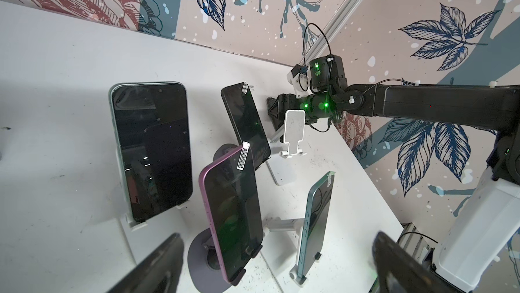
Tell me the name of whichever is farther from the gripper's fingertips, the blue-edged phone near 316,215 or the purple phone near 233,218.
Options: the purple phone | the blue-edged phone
the blue-edged phone
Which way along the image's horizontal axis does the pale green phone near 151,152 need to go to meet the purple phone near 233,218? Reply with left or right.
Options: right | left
right
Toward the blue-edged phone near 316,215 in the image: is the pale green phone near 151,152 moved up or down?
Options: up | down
down
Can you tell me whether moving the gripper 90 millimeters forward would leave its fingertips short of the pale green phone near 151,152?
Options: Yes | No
Yes
